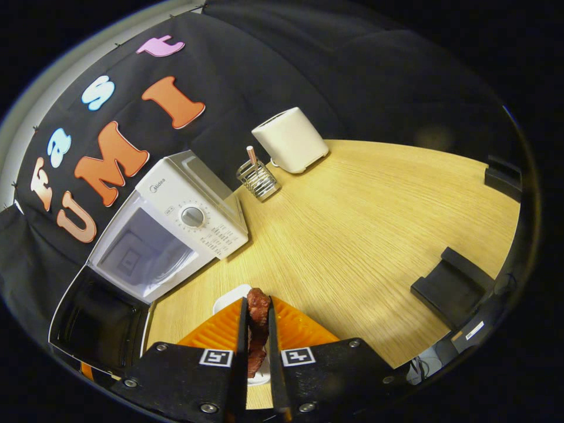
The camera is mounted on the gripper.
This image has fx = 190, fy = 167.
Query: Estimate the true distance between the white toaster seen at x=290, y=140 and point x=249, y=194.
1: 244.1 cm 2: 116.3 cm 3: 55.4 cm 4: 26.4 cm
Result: 4: 26.4 cm
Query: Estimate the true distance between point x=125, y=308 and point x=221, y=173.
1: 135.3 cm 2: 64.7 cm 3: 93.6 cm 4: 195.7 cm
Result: 2: 64.7 cm
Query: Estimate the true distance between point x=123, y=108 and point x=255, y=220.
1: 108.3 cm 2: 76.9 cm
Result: 2: 76.9 cm
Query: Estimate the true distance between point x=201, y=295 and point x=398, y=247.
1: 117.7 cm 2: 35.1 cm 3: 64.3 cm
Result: 2: 35.1 cm
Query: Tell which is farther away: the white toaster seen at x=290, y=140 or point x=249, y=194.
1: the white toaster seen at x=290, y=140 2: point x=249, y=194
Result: 2: point x=249, y=194
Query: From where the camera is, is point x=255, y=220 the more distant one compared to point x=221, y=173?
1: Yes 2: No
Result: 2: No
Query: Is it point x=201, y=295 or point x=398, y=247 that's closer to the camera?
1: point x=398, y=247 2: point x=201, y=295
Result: 1: point x=398, y=247
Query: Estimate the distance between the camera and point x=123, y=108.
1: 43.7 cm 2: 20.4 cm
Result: 1: 43.7 cm
